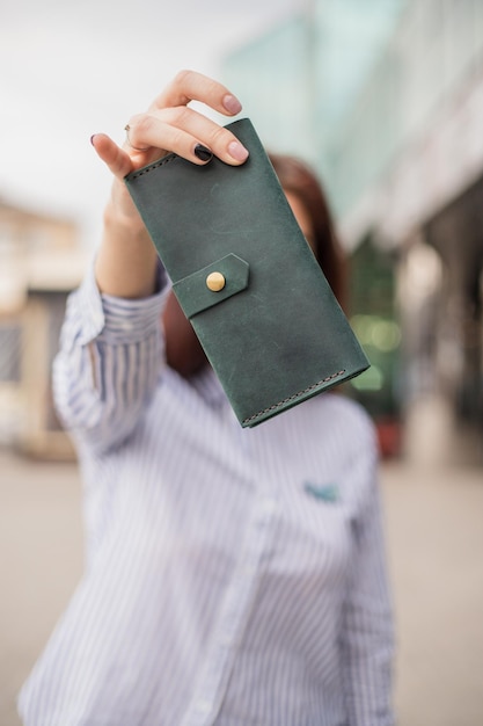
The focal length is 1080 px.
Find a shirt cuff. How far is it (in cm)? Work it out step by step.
Pixel: (118, 312)
Edge pixels: (78, 316), (163, 306)
Size in pixels = √((163 − 78)² + (316 − 306)²) = 86 px
Real size ≈ 6.9 cm
Depth = focal length × real size / size in pixels = 1080 × 6.9 / 86 = 86.7 cm
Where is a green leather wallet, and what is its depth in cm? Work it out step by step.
Pixel: (246, 278)
Edge pixels: (176, 155), (308, 397)
Size in pixels = √((308 − 176)² + (397 − 155)²) = 276 px
Real size ≈ 19.2 cm
Depth = focal length × real size / size in pixels = 1080 × 19.2 / 276 = 75.1 cm
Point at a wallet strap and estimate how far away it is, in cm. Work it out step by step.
Pixel: (207, 290)
Edge pixels: (180, 302), (248, 265)
Size in pixels = √((248 − 180)² + (302 − 265)²) = 77 px
Real size ≈ 5.4 cm
Depth = focal length × real size / size in pixels = 1080 × 5.4 / 77 = 75.7 cm
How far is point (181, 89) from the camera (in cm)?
76.5
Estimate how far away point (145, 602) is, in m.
0.909
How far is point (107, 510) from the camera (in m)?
0.964
